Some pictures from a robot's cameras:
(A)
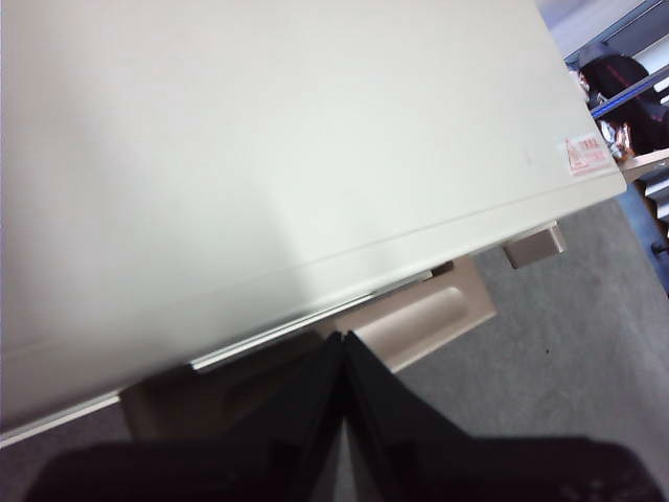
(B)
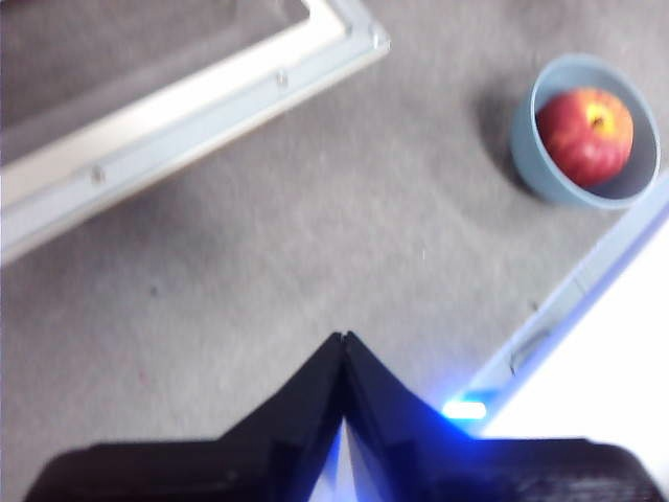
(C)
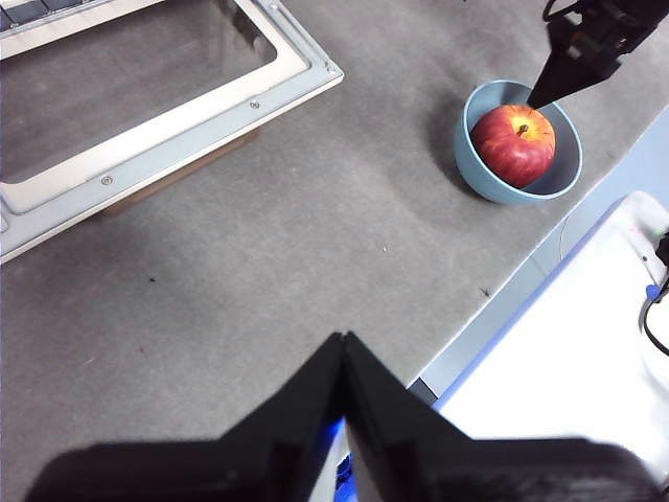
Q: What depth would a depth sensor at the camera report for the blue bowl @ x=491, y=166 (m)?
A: 0.415 meters
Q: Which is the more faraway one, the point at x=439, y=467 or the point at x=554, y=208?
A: the point at x=554, y=208
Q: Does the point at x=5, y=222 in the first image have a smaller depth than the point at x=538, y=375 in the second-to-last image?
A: yes
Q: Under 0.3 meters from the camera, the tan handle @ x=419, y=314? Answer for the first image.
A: yes
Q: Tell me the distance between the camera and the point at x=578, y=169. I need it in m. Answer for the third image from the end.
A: 0.237 meters
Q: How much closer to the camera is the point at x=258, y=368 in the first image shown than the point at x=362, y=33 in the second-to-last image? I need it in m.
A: 0.197 meters
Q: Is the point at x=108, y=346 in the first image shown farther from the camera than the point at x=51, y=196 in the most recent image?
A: no
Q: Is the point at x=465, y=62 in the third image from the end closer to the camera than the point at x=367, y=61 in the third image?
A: yes
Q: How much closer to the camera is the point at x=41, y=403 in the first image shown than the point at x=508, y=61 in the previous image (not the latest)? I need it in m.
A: 0.329 meters
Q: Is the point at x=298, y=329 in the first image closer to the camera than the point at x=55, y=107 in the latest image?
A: yes
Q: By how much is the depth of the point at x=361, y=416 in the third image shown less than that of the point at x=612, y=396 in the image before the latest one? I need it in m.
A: 0.280 meters
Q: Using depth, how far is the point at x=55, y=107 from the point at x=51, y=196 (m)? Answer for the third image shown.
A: 0.106 meters
